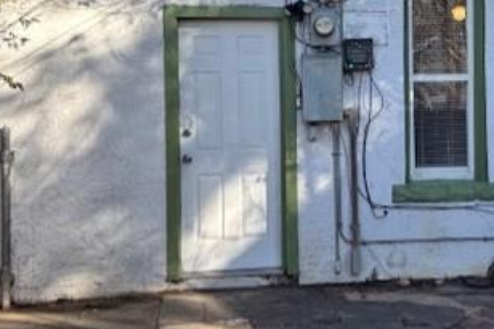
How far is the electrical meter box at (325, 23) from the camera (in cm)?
697.7
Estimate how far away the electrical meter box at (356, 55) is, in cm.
702.3
